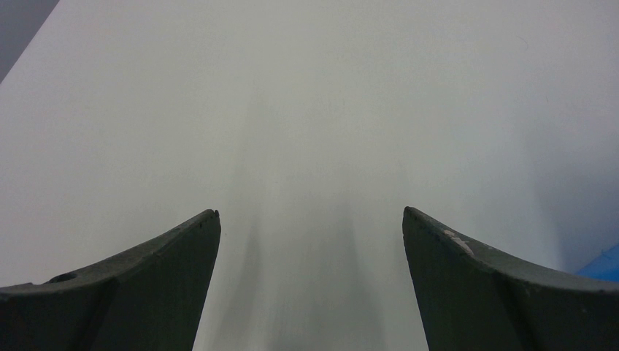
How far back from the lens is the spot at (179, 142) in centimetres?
24 cm from the camera.
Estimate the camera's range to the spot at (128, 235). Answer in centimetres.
20 cm.
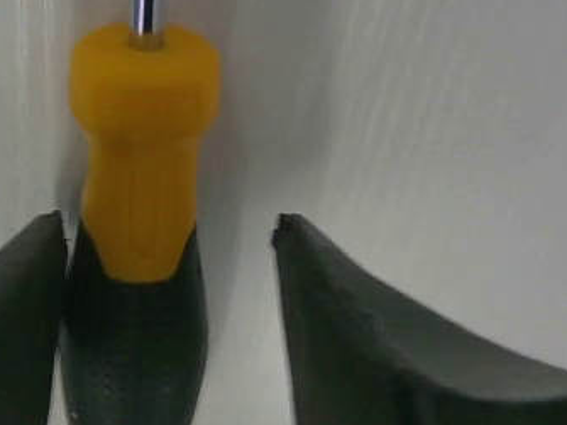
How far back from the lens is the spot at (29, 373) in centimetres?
11 cm from the camera.
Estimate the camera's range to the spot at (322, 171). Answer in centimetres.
16 cm.
